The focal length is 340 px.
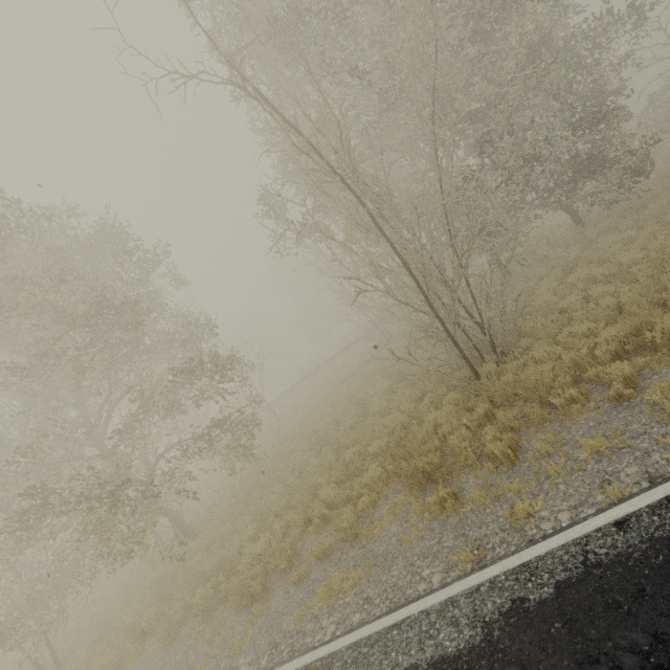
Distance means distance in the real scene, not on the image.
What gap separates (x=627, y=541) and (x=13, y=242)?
15513 millimetres

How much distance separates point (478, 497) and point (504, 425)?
1.79 m

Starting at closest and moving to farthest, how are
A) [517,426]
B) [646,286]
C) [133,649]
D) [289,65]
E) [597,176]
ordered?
[517,426]
[646,286]
[133,649]
[289,65]
[597,176]

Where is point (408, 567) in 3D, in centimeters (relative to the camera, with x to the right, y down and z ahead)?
(121, 381, 547)

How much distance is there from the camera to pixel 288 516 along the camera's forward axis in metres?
9.31

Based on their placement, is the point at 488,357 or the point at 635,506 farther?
the point at 488,357

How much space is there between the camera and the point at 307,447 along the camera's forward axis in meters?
14.2

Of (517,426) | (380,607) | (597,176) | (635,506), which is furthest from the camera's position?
(597,176)

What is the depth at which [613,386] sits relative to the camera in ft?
18.3

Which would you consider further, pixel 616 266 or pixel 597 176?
pixel 597 176

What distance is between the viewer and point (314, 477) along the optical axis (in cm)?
1095

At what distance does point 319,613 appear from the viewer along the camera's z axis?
5891 mm

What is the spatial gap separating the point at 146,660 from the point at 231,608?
298cm

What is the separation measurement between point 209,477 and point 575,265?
23.9 m

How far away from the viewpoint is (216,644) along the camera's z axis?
279 inches

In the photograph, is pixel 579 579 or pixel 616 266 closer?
pixel 579 579

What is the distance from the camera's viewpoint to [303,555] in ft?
25.7

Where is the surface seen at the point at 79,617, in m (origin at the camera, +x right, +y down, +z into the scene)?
(-11.13, 12.26, 14.56)

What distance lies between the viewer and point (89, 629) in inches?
481

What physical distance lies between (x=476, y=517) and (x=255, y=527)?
6975 millimetres
